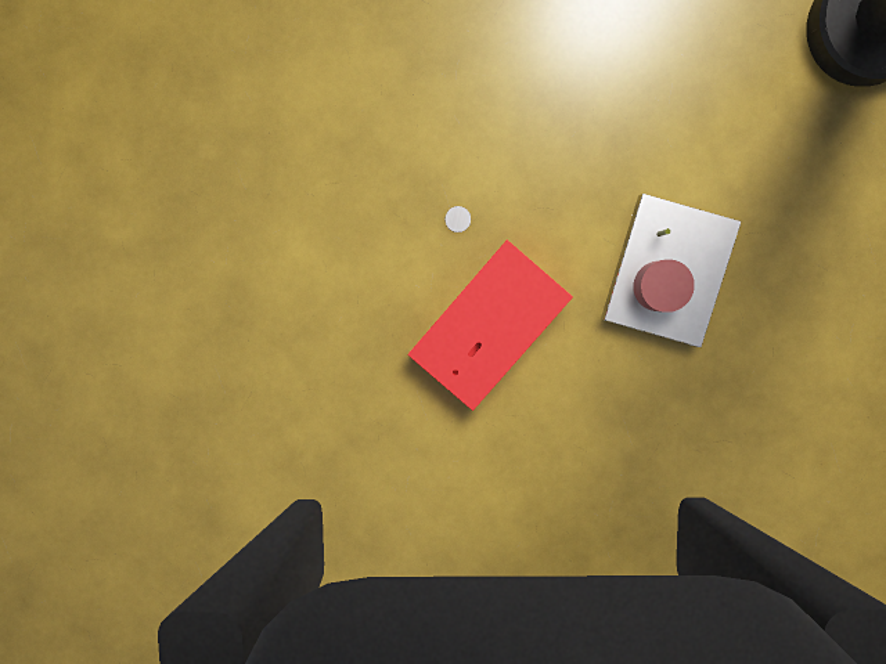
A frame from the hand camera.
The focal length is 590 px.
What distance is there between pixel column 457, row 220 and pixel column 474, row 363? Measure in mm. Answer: 115 mm
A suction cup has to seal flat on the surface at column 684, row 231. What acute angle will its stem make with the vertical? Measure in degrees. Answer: 0 degrees
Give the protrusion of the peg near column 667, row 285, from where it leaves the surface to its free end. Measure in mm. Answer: 20 mm
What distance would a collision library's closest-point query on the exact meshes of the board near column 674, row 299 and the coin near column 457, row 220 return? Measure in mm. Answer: 122 mm
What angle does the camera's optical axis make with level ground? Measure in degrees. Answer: 86 degrees
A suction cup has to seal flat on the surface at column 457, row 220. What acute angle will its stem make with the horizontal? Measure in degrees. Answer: 90 degrees
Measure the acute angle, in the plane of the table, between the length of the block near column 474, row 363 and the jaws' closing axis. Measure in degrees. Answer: 49 degrees
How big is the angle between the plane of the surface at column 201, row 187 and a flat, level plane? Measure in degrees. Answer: 0 degrees
